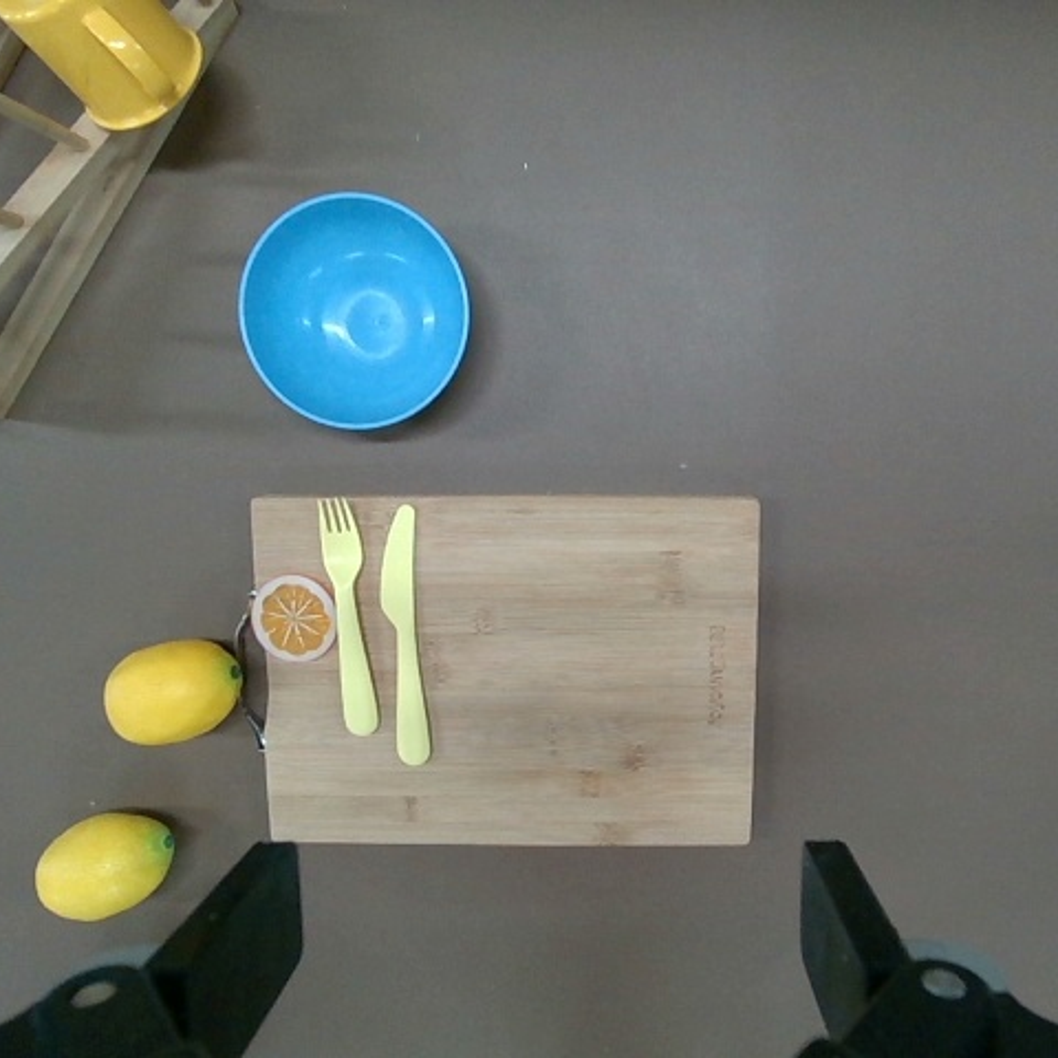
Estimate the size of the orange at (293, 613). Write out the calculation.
True size ≈ 5.6 cm
Endpoints: (293, 576), (293, 660)
Size in pixels = 660 - 576 = 84 px
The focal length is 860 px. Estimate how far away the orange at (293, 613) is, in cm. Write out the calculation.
Depth = focal length · true size / size in pixels = 860 · 5.6 / 84 = 57.3 cm
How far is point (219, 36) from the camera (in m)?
0.516
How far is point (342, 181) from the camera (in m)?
0.535
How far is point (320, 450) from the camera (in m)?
0.557
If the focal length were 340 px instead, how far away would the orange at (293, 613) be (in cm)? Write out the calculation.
Depth = focal length · true size / size in pixels = 340 · 5.6 / 84 = 22.7 cm
